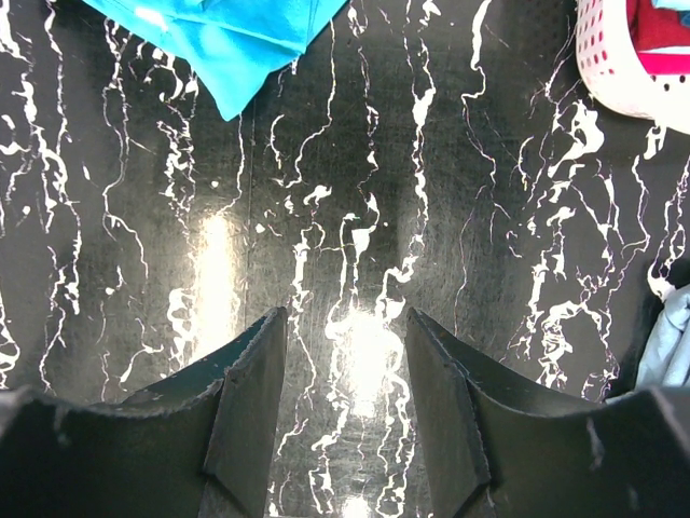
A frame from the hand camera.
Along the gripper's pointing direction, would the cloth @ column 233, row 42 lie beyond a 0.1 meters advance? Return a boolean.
True
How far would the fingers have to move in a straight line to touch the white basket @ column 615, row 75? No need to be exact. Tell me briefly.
I estimate 0.23 meters.
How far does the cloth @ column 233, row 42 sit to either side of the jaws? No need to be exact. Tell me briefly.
From here, 0.08 meters left.
